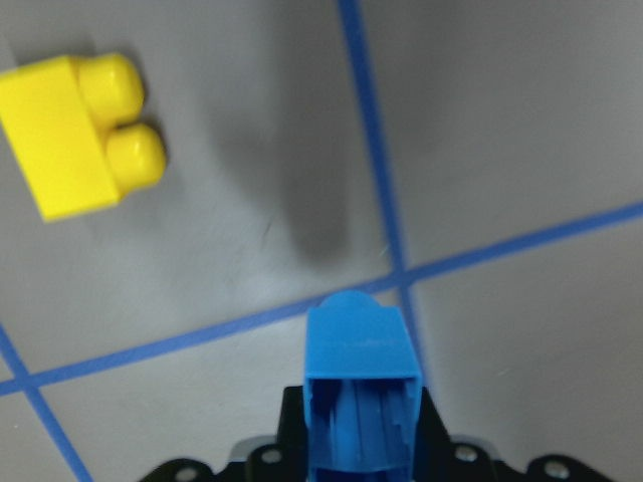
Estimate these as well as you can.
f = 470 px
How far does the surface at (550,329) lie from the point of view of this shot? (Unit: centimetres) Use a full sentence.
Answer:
The range from the camera to the surface at (550,329) is 30.0 centimetres.
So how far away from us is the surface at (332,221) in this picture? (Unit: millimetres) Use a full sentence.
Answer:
The estimated depth of the surface at (332,221) from the camera is 262 millimetres.
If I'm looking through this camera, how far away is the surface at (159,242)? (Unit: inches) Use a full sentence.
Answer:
The camera is separated from the surface at (159,242) by 10.2 inches.
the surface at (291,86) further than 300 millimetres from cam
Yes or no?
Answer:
No.
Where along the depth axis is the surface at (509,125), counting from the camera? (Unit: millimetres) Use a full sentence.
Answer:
The surface at (509,125) appears at a camera distance of 249 millimetres.
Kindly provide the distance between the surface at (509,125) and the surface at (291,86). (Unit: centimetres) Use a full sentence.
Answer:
As the crow flies, the surface at (509,125) to the surface at (291,86) is 11.8 centimetres.
